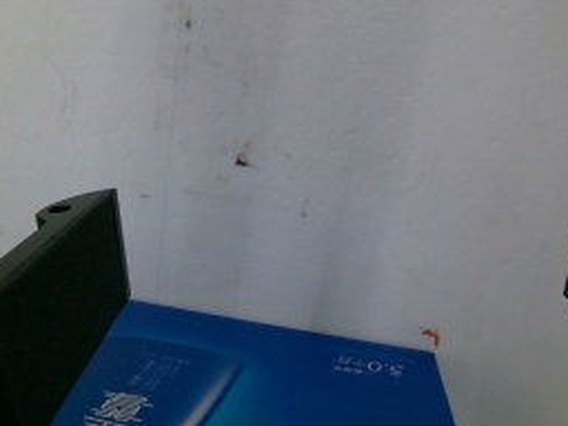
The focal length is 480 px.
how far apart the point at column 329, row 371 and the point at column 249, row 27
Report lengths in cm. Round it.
Estimated: 17 centimetres.
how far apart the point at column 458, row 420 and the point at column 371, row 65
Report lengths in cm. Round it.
Estimated: 19 centimetres.
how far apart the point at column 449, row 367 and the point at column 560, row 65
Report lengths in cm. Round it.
Estimated: 16 centimetres.
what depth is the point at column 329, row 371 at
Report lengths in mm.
I'd estimate 222 millimetres.
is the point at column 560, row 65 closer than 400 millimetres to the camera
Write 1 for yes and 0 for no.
1
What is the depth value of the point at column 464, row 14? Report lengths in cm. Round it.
23 centimetres.
